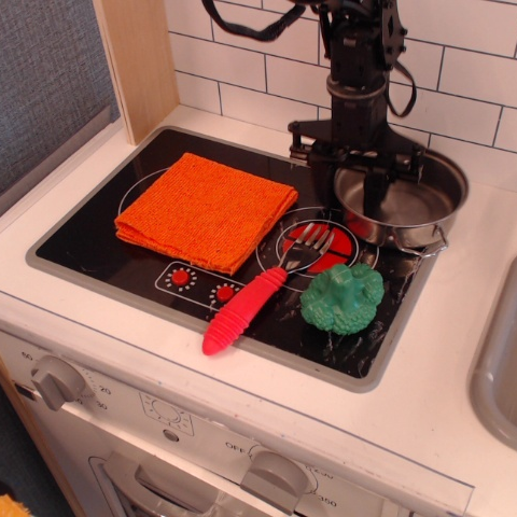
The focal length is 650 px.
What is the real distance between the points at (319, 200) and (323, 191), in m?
0.01
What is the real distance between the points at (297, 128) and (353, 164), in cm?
4.9
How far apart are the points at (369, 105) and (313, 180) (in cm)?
8.3
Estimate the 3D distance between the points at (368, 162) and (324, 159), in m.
0.03
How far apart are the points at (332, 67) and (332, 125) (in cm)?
4.5
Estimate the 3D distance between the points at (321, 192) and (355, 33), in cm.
12.9
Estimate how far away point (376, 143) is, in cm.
46.9
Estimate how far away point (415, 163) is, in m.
0.47
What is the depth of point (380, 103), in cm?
46.7
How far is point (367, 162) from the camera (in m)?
0.48
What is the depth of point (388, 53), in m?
0.42
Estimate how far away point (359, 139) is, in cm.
46.2
